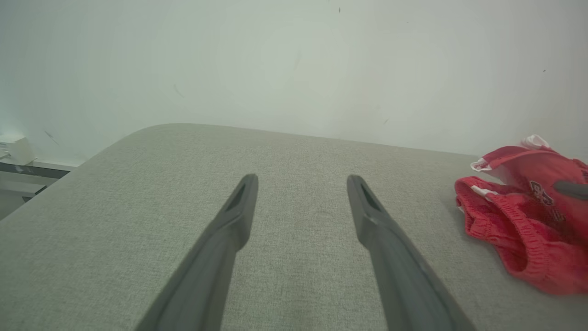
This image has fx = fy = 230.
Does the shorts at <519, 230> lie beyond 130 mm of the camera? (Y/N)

Y

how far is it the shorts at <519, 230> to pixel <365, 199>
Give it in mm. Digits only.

214

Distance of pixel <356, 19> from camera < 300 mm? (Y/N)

N

